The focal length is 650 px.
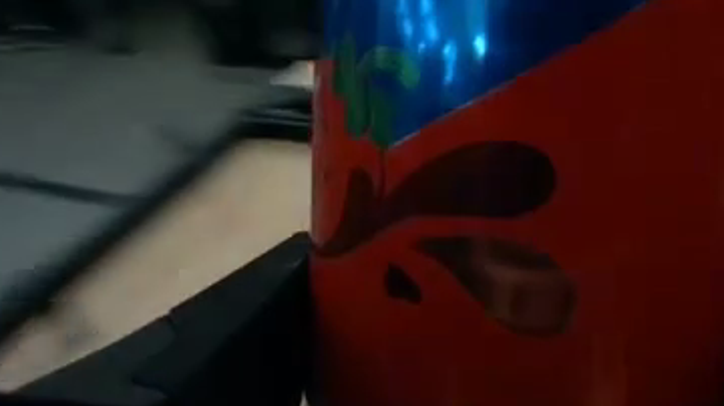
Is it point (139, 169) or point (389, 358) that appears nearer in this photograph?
point (389, 358)

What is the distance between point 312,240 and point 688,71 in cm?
5.2

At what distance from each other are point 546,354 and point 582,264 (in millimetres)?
11

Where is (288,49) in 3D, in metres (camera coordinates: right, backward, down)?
(-0.314, -2.897, -0.678)

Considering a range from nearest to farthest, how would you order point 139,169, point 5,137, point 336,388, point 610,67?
point 610,67 → point 336,388 → point 139,169 → point 5,137

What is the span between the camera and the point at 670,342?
0.230ft

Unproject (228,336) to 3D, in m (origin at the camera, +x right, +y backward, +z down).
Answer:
(-0.014, -0.074, 0.014)

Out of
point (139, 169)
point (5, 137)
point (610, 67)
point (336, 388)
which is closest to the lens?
point (610, 67)

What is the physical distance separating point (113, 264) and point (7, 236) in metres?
1.836

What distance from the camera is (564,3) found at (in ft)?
0.195

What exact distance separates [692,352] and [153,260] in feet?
1.636

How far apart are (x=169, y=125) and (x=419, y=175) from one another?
105.73 inches

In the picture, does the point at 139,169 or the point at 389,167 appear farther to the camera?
the point at 139,169

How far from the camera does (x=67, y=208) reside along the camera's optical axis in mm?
2231

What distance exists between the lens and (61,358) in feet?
1.493

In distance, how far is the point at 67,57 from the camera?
3420mm

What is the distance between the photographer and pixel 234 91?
2.808 m

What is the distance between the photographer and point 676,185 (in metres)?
0.064

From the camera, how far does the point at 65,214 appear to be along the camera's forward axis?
221.0 cm

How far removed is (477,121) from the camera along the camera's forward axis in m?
0.065

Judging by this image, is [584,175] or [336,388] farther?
[336,388]

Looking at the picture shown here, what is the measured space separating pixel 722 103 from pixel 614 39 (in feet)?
0.045

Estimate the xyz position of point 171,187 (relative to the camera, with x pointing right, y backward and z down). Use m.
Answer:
(-0.162, -0.595, -0.014)
